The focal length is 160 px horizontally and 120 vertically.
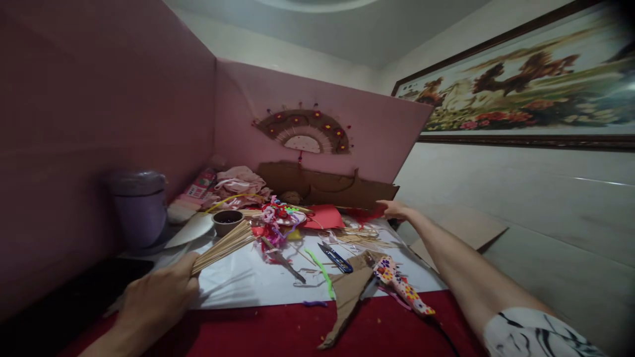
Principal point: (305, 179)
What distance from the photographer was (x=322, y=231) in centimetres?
49.3

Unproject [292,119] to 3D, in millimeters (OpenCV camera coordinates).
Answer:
(-44, -280, 546)

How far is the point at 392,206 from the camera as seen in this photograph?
452mm

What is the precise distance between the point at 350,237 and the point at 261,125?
1.927 feet

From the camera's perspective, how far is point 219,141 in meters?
0.57

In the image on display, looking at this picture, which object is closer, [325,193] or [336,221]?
[336,221]

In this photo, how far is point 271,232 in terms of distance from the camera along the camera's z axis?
42.3cm

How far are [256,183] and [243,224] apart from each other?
1.119ft

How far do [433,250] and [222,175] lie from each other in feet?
1.94

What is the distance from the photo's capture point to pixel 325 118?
21.90 inches

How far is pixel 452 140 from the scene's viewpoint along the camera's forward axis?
1.30 meters

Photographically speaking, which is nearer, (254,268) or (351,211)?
(254,268)

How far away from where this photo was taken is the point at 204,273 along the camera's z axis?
11.85 inches

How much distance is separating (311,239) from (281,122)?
1.714 feet

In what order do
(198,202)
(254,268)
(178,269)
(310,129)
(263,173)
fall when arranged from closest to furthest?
(178,269)
(254,268)
(198,202)
(310,129)
(263,173)

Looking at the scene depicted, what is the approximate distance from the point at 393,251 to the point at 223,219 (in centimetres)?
50.0

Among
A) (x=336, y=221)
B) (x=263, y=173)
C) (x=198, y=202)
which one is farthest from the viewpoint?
(x=263, y=173)

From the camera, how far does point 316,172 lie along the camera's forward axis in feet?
2.13

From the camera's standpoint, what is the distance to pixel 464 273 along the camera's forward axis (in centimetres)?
22.2

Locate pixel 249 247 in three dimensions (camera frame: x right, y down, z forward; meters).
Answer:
(-0.137, 0.225, 0.387)

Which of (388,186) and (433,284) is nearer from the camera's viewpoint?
(433,284)

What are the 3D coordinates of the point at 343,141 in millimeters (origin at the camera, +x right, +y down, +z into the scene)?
(152, -196, 603)

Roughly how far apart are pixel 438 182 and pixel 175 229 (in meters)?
1.97
